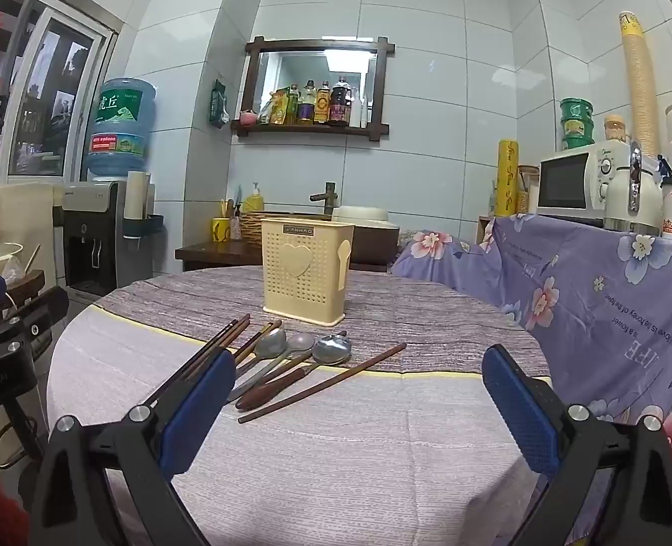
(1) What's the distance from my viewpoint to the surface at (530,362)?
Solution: About 34.3 centimetres.
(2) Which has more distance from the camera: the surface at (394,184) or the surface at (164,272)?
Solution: The surface at (394,184).
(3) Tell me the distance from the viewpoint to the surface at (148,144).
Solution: About 105.2 centimetres.
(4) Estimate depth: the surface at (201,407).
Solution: About 7.9 centimetres.
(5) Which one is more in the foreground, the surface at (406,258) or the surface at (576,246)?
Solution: The surface at (576,246).
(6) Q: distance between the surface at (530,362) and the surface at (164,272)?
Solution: About 128.0 centimetres.
